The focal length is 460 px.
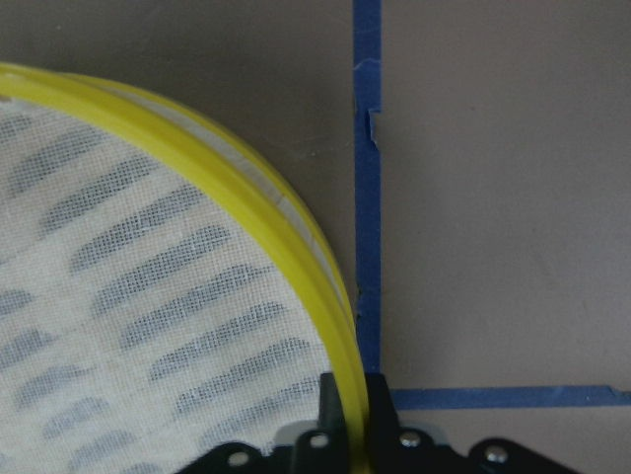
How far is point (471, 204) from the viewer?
176 millimetres

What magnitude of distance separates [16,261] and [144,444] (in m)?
0.077

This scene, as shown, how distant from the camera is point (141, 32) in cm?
16.3

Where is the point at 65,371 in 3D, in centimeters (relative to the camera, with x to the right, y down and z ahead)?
(-8.7, 4.6, 15.8)

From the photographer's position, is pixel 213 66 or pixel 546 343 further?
pixel 546 343

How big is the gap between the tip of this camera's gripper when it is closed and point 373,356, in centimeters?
3.3

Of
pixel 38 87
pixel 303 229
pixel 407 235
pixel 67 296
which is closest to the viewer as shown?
pixel 38 87

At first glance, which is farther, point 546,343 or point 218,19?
point 546,343

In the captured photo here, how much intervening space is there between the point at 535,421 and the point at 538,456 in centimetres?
10.5

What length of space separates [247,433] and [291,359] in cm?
3.3

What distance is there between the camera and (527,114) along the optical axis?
0.551 ft

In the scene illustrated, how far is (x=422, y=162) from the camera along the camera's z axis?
172mm

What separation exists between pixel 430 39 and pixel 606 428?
0.178 metres

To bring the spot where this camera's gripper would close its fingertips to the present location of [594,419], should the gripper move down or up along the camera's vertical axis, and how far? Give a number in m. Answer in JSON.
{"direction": "down", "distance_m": 0.020}

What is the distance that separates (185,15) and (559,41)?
0.133m

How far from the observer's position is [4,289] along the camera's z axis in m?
0.150

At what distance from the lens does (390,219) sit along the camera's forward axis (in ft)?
0.582

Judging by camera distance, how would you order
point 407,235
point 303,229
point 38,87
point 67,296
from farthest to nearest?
point 407,235, point 67,296, point 303,229, point 38,87

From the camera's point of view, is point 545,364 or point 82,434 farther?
point 545,364

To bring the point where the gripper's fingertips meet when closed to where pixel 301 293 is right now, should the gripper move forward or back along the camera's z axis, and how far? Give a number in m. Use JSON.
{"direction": "back", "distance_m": 0.047}

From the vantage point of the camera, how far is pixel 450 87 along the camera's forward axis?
0.166m

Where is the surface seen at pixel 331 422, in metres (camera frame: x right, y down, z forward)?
(0.004, 0.050, 0.125)

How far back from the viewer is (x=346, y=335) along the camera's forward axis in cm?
12.0

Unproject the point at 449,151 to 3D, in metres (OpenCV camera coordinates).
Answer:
(0.049, -0.032, 0.171)

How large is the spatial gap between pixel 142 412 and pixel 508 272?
0.480 feet

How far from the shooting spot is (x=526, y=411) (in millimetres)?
195

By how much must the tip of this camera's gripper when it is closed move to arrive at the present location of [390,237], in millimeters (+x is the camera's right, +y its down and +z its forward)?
(17, -57, 19)
